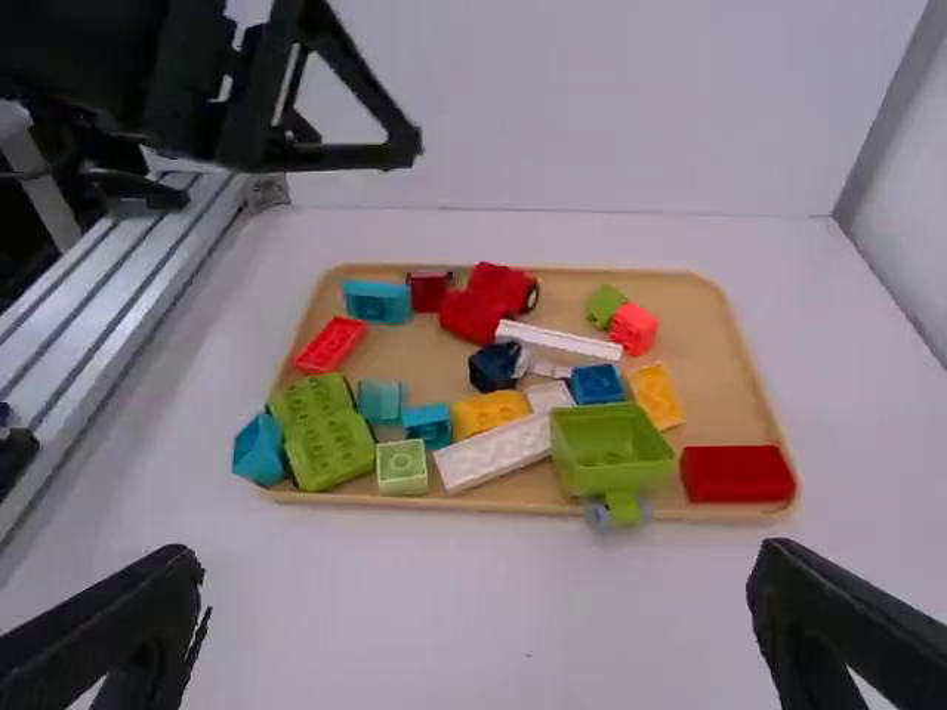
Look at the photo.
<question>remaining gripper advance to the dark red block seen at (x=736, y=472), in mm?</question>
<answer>239 millimetres.</answer>
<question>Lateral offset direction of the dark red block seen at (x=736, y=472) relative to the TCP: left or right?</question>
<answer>I'd say right.</answer>
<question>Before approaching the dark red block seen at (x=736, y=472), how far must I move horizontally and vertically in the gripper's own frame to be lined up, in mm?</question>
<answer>Go 169 millimetres right and 157 millimetres down.</answer>
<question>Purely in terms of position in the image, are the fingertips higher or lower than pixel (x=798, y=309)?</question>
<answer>In the image, the fingertips appear lower than pixel (x=798, y=309).</answer>
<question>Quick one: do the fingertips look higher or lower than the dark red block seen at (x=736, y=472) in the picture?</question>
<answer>The fingertips are lower in the picture.</answer>
